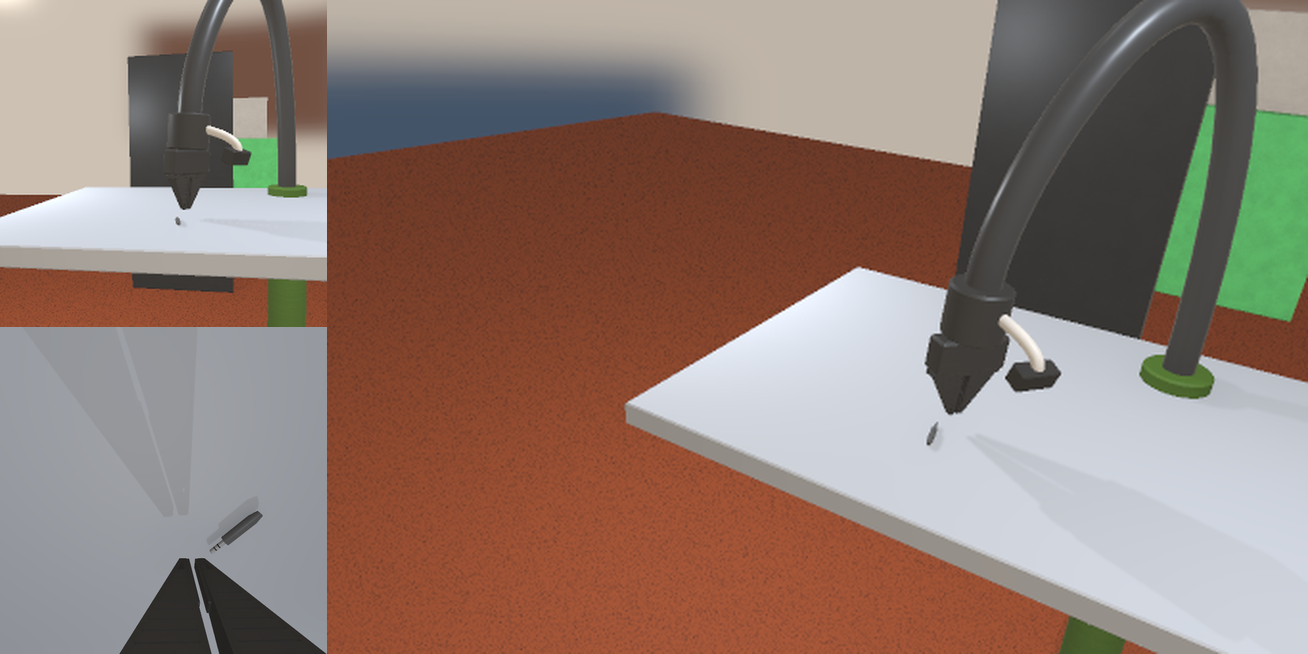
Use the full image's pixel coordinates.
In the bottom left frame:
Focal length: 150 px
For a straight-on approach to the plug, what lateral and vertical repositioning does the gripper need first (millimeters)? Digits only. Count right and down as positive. 35, -18
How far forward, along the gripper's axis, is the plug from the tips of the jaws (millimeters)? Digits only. 11
